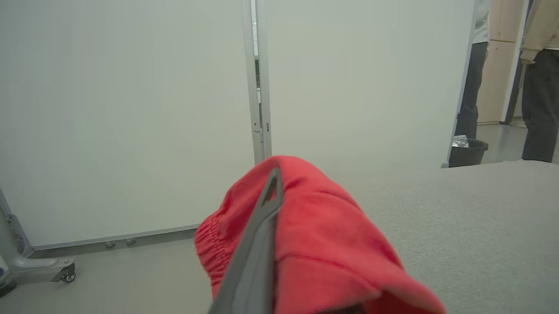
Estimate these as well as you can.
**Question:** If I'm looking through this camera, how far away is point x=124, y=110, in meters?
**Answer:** 0.760 m

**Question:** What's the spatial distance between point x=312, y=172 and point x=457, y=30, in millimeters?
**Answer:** 1307 mm

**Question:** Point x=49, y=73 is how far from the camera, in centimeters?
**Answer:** 67.3 cm

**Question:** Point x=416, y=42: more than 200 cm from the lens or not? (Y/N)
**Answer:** N

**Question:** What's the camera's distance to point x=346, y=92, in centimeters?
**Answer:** 91.7 cm

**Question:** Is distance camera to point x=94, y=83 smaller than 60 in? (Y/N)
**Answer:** Y

